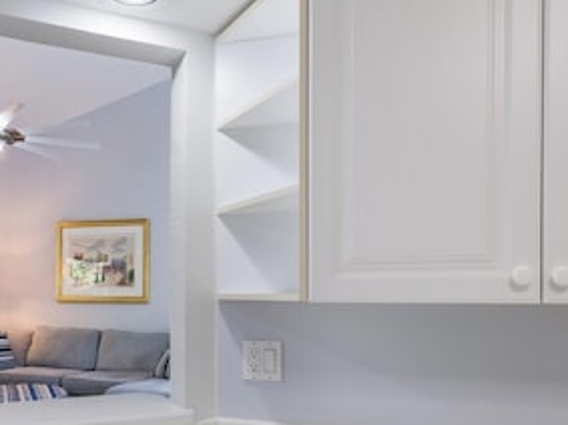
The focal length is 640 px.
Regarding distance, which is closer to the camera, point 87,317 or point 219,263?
point 219,263

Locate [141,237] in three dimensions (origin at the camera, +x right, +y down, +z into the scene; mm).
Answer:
(-1475, 269, 6452)

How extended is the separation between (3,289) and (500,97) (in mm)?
6795

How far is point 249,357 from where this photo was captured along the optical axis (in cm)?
168

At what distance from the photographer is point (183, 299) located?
5.55ft

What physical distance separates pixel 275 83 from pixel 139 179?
5.08 m

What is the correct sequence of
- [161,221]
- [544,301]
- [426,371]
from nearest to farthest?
1. [544,301]
2. [426,371]
3. [161,221]

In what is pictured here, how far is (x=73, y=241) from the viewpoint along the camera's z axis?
22.0 ft

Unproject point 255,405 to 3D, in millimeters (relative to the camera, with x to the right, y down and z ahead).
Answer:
(-78, 525, 1673)

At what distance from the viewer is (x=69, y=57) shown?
17.4 ft

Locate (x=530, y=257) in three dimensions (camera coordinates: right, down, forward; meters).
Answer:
(0.44, 0.09, 1.19)

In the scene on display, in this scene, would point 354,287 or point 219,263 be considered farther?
point 219,263

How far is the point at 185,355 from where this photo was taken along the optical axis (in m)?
1.67

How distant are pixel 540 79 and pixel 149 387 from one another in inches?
173

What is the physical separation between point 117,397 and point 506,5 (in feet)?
4.61

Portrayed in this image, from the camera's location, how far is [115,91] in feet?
21.4

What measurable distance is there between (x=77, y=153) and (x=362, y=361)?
5.93m

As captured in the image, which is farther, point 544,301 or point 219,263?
point 219,263

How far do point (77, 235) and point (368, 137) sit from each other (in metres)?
5.92

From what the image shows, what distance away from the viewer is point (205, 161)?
1.75 metres

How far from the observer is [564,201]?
118 centimetres

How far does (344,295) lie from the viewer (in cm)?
129

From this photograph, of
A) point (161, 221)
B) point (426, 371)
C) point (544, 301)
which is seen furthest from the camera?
point (161, 221)
